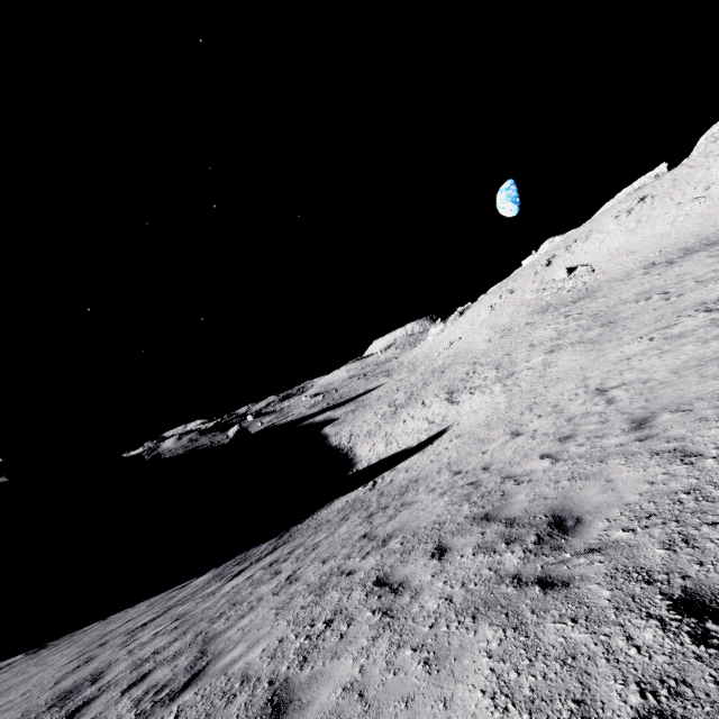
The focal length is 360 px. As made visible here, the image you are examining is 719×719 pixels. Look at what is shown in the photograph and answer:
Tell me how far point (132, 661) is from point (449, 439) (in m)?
16.9

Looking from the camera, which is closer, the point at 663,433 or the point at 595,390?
the point at 663,433

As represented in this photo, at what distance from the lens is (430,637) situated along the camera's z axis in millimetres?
3705

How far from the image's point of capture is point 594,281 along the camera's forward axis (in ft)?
142

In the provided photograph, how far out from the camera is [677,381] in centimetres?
877

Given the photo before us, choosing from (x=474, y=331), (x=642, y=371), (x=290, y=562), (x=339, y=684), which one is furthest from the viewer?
(x=474, y=331)

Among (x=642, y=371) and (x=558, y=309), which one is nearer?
(x=642, y=371)

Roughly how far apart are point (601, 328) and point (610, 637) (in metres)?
25.6

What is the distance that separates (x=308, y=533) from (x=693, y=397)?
13830 millimetres

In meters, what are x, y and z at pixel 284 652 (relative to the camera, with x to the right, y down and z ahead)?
(-1.01, 3.97, 4.88)

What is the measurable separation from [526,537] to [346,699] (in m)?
2.96

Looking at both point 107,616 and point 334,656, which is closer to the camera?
point 334,656

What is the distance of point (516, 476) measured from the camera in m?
8.05

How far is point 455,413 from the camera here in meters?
27.9

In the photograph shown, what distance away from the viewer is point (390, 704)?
10.1ft

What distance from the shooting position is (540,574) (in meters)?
3.91

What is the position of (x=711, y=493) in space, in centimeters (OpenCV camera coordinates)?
(375, 143, 383)

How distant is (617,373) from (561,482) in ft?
30.2

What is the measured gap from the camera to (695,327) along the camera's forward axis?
1327cm

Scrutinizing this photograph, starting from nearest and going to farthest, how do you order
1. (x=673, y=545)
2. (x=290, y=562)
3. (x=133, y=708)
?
1. (x=673, y=545)
2. (x=133, y=708)
3. (x=290, y=562)

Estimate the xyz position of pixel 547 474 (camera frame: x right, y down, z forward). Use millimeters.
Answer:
(3723, 2278, 7113)

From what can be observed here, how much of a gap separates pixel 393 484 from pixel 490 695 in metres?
15.4

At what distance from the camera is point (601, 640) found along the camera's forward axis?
2.71 meters
